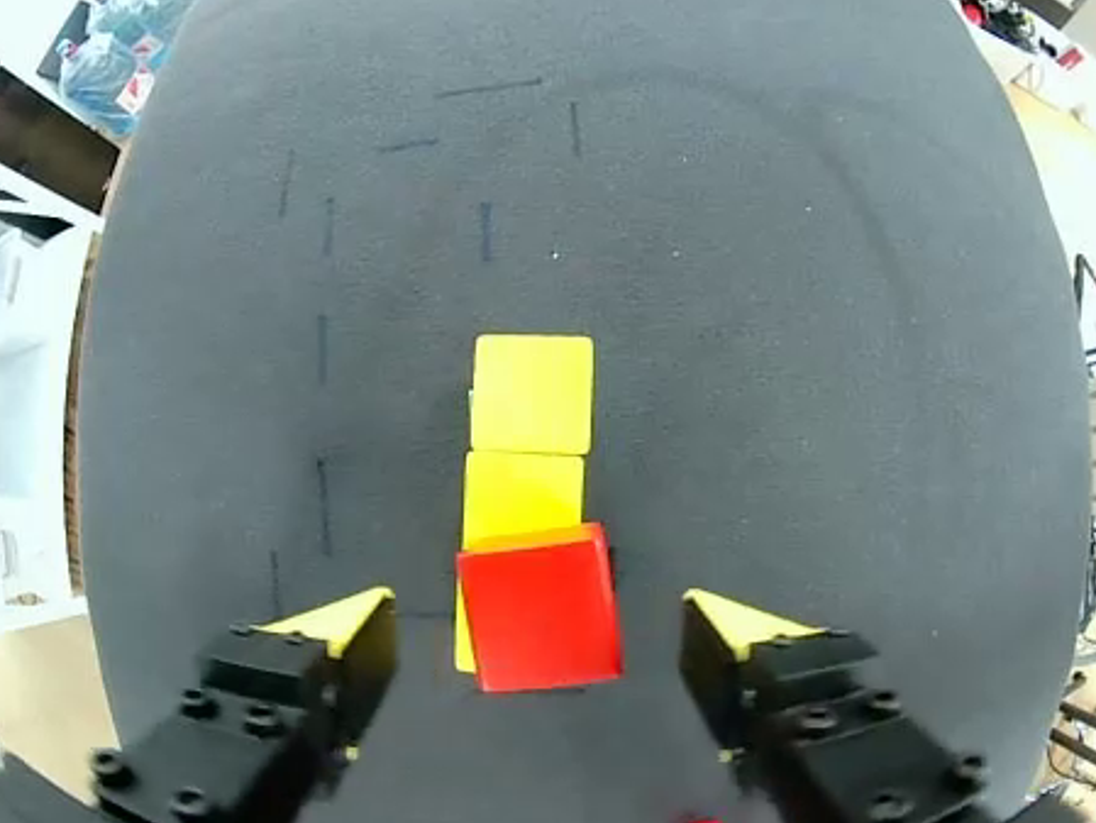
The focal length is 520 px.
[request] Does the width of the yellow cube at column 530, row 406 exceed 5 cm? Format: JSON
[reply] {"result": false}
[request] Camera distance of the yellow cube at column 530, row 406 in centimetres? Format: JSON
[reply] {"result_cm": 13.1}
